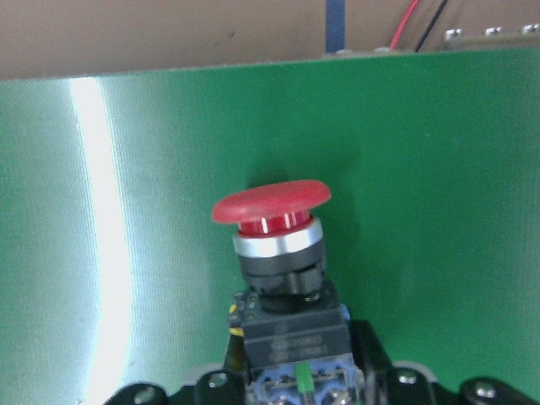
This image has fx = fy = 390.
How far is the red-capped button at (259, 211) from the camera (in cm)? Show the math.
Physical size ≈ 4.0 cm
Edge pixels: (213, 219), (326, 200)
Apparent size = √((326 - 213)² + (219 - 200)²) = 115 px
Distance from the camera = focal length · physical size / apparent size = 390 · 4.0 / 115 = 13.6 cm
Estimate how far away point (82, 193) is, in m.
0.157
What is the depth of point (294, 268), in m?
0.130
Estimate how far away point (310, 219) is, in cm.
13.4
